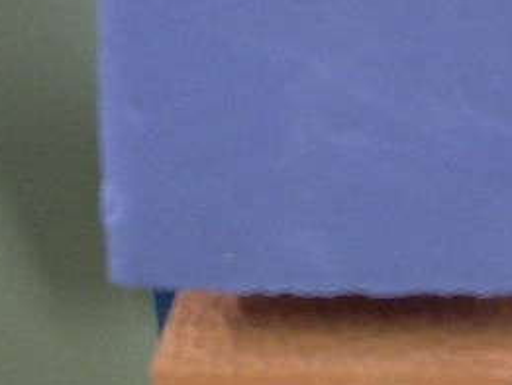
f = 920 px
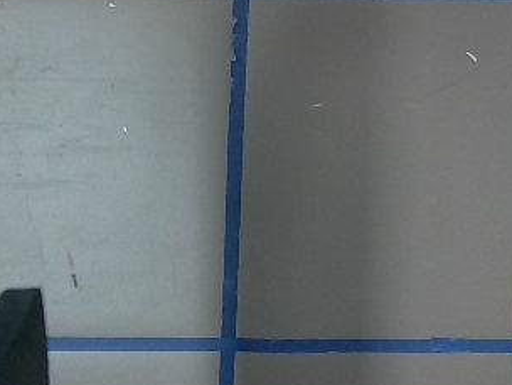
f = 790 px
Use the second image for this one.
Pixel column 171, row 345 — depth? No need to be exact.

53 cm

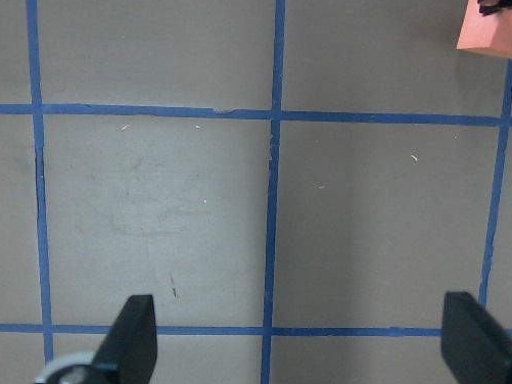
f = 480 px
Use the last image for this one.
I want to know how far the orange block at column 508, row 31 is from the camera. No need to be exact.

41 cm

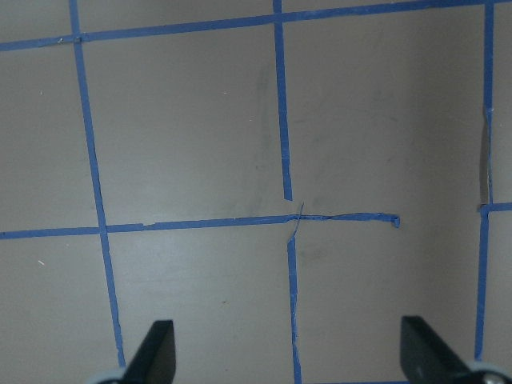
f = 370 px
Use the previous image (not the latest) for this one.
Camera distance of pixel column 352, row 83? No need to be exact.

48 cm

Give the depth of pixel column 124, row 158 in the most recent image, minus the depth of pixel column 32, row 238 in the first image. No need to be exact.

30 cm

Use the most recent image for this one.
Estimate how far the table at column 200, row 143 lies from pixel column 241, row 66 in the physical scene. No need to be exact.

10 cm

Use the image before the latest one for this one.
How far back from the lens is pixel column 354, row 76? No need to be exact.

48 cm

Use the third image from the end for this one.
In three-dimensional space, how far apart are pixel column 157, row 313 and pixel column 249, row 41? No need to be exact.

19 cm

